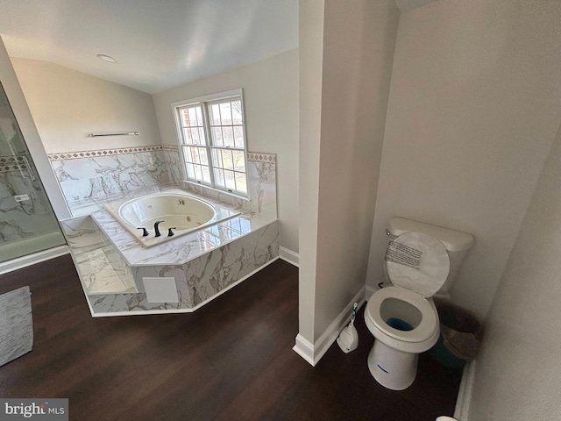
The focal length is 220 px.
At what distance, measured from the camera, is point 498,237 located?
121 centimetres

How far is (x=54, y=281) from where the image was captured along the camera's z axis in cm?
226

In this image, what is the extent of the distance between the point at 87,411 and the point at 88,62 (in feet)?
10.9

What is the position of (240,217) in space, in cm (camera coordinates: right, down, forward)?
(-47, 8, 261)

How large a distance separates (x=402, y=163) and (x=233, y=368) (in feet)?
5.64

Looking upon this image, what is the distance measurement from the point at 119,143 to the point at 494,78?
4.26 meters

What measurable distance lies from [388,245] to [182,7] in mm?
2073

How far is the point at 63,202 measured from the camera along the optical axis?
2691mm

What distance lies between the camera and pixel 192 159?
11.4 ft

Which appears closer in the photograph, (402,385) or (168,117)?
(402,385)

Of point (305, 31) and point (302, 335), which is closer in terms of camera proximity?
point (305, 31)

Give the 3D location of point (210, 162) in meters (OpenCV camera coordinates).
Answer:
(-0.99, -0.68, 3.12)

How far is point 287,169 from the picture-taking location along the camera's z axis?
221 cm

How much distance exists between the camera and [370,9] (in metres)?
0.99

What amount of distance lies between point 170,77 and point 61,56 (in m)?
1.11

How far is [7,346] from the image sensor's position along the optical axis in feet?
5.18

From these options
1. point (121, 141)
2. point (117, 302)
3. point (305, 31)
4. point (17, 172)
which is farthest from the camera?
point (121, 141)

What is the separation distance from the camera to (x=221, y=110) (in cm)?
272

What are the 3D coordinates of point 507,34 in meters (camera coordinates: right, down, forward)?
(1.02, -0.79, 0.99)

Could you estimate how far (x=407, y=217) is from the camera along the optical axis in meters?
1.51

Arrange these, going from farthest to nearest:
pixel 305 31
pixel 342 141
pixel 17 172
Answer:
pixel 17 172, pixel 342 141, pixel 305 31

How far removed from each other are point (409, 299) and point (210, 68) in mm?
2765

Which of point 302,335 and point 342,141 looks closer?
point 342,141
